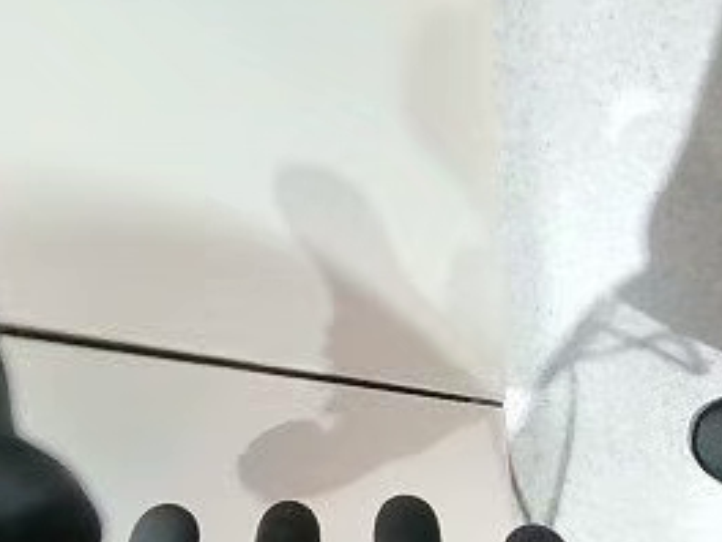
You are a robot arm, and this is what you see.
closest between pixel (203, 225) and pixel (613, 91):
pixel (203, 225)
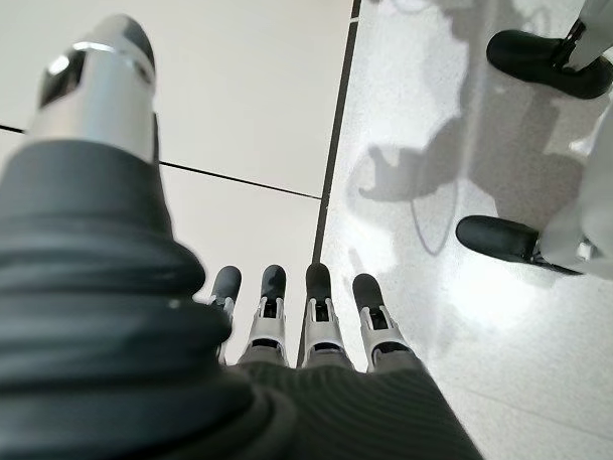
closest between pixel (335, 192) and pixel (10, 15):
pixel (10, 15)
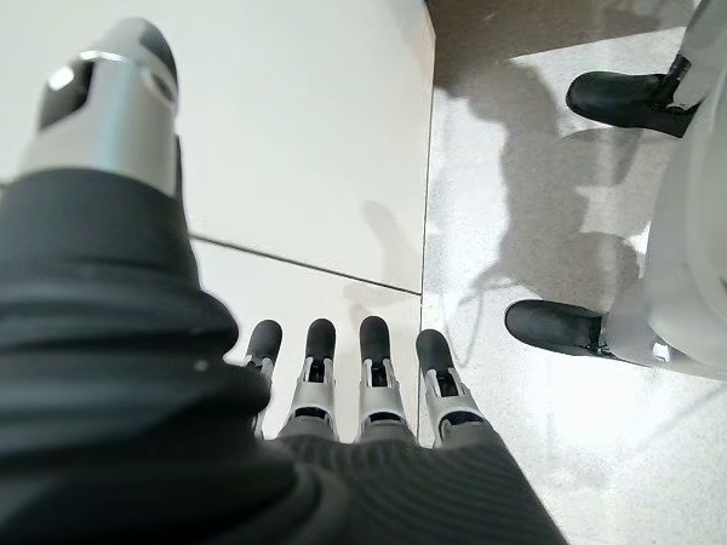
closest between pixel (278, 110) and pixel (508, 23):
pixel (278, 110)
